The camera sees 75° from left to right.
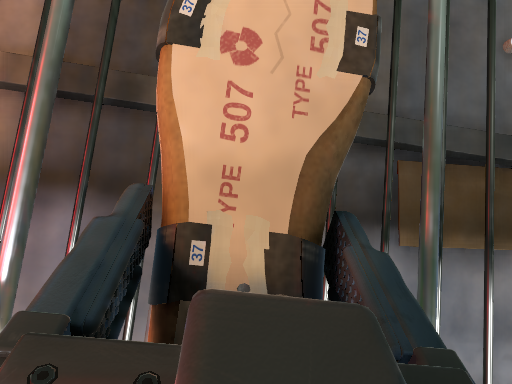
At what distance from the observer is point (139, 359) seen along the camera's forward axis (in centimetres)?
6.4

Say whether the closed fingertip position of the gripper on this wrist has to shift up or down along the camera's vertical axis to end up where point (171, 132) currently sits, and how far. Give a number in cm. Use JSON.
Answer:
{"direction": "up", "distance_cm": 3.7}

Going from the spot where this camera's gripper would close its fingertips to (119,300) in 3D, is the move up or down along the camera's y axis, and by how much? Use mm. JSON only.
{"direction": "down", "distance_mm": 22}

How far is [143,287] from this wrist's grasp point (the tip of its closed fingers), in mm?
335

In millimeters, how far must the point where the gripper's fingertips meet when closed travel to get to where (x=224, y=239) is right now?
37

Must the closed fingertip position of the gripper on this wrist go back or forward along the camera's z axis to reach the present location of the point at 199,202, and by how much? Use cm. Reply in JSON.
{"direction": "back", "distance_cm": 3.6}

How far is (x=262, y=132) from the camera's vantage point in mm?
129

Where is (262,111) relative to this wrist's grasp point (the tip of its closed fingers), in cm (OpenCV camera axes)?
(0.9, -4.6, -2.7)

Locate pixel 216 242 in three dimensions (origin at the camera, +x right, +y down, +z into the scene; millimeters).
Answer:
(-14, 18, 120)

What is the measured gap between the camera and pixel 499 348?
50.2cm

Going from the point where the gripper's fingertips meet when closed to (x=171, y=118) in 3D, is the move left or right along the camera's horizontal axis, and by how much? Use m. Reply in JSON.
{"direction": "left", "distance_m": 0.026}

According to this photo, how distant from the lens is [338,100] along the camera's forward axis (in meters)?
0.134

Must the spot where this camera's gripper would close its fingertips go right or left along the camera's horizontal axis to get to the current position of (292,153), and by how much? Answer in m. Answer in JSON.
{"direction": "right", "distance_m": 0.021}

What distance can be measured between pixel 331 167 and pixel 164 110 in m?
0.070

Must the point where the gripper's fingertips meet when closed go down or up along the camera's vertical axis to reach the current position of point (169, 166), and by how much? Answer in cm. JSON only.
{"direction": "up", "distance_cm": 2.4}

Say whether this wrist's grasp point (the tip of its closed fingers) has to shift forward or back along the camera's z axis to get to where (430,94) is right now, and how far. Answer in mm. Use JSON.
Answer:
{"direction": "forward", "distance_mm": 39}

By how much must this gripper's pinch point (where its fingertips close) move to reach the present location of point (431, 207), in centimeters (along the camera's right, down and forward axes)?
(10.4, -0.6, 2.9)

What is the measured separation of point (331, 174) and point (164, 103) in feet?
0.235

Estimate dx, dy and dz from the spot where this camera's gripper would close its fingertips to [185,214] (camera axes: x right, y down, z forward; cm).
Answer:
(-1.9, -0.6, -3.6)

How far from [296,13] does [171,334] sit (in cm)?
13.3
